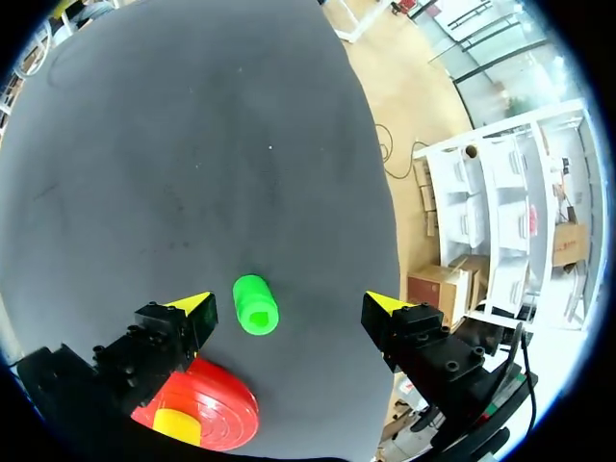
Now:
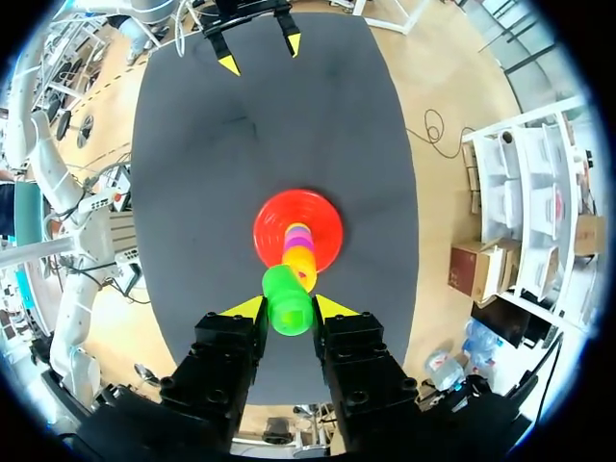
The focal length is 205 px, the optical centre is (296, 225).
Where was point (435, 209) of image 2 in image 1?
hidden
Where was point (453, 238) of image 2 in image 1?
[409, 267]
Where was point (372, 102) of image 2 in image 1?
[307, 110]
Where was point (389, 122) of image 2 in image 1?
[347, 159]
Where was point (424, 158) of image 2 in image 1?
hidden
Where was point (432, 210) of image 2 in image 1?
hidden
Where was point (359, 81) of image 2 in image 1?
[278, 65]
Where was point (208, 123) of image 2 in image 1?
[27, 199]
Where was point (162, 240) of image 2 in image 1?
out of view
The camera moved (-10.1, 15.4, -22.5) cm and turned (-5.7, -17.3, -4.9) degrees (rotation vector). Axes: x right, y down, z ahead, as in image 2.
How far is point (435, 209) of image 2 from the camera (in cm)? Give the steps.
Same point in image 1: hidden, so can't triangulate
Estimated depth ≈ 113.6 cm
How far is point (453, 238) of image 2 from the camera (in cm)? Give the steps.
Same point in image 1: (409, 267)
Lens distortion: too large to triangulate
Estimated depth ≈ 115.1 cm
